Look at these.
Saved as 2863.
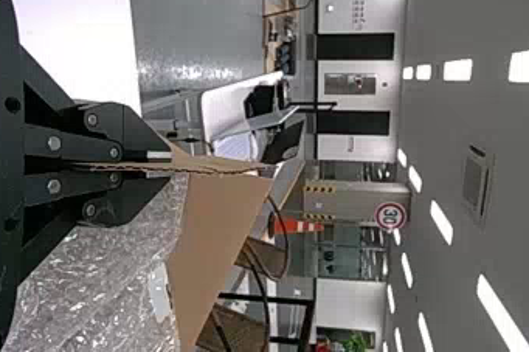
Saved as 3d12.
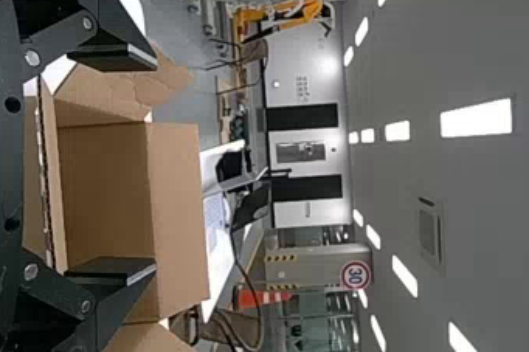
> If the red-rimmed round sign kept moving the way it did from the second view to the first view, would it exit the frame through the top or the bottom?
the top
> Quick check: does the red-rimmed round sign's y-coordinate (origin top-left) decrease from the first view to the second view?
no
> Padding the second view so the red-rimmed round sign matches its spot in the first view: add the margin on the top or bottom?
bottom
